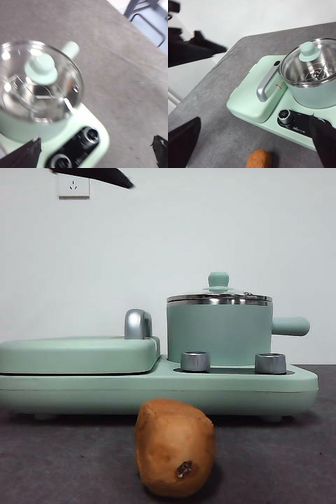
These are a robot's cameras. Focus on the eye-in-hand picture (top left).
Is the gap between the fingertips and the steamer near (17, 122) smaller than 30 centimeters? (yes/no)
Yes
